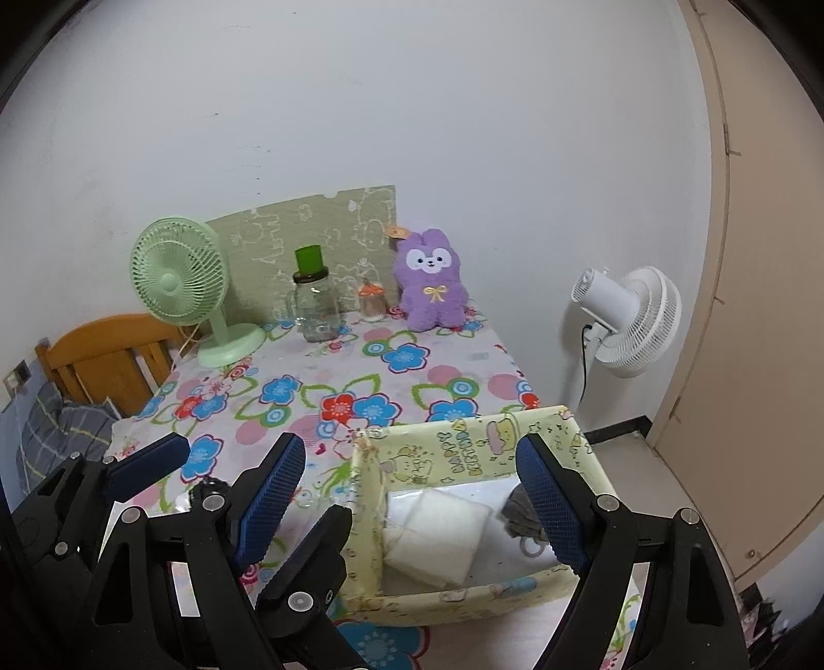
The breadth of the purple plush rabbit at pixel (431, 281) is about 12.4 cm.
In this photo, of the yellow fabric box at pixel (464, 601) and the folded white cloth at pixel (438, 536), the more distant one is the folded white cloth.
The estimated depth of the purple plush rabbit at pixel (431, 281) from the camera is 60.3 cm.
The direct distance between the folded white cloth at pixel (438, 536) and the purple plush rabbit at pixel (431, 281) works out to 47.0 cm.
